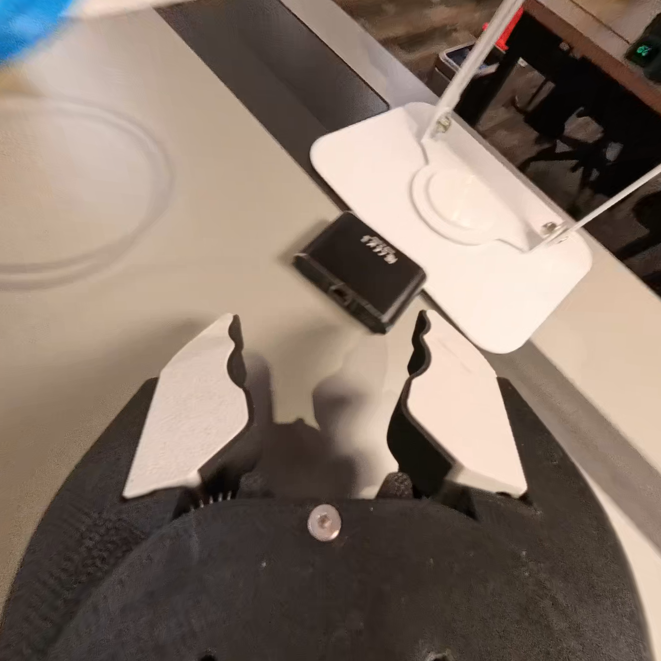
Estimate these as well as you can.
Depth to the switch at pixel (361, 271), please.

172 mm

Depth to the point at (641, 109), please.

897 mm

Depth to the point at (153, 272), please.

169 mm

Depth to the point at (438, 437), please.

69 mm

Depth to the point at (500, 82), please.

1317 mm

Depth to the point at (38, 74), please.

205 mm

